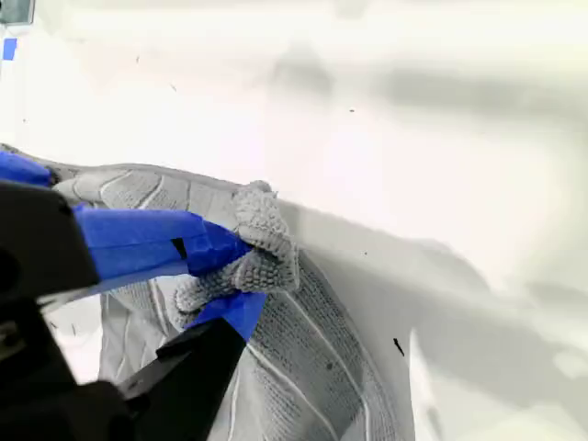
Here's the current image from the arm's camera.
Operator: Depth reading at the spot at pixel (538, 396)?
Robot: 0.164 m
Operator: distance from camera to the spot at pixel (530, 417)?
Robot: 0.165 m
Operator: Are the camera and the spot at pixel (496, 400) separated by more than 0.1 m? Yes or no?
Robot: Yes
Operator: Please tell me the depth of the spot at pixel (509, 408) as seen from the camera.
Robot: 0.169 m
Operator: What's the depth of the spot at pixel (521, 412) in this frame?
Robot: 0.167 m
